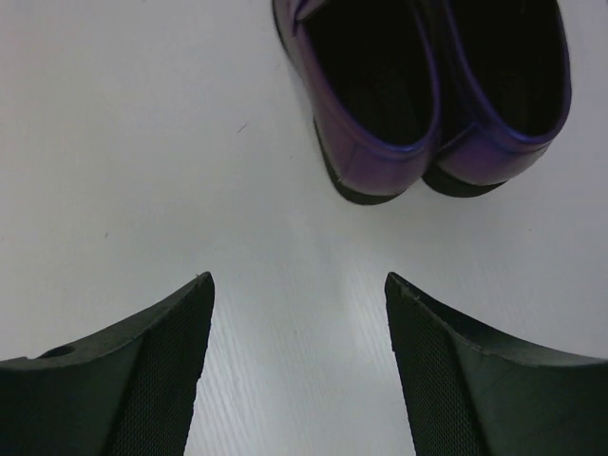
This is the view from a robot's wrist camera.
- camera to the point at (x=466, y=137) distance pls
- 234 mm
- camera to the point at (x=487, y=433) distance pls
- 66 mm
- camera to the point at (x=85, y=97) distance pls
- 330 mm
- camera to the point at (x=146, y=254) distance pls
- 316 mm
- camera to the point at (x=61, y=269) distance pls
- 318 mm
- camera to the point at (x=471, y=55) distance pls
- 228 mm
